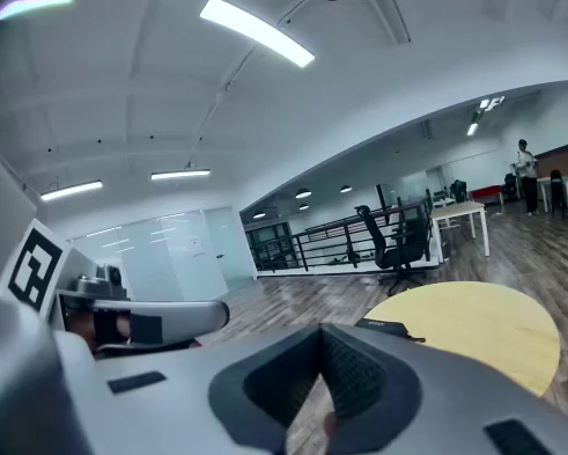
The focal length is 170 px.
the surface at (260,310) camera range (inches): 106.6
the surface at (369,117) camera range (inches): 89.9
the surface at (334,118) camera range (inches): 107.0
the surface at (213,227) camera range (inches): 186.4
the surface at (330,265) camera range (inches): 143.9
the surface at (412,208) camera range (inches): 83.6
